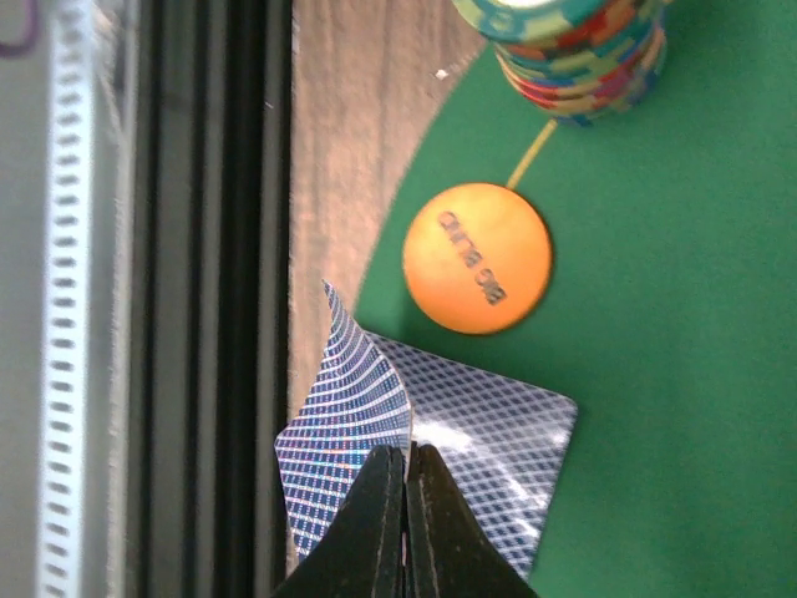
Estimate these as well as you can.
Prompt: Not the length, the width: how wide is the orange BIG BLIND disc, in millimeters? Digits only.
Response: 49

Prompt: depth from camera for the orange BIG BLIND disc
Report lengths in millimeters. Digits only.
Response: 157

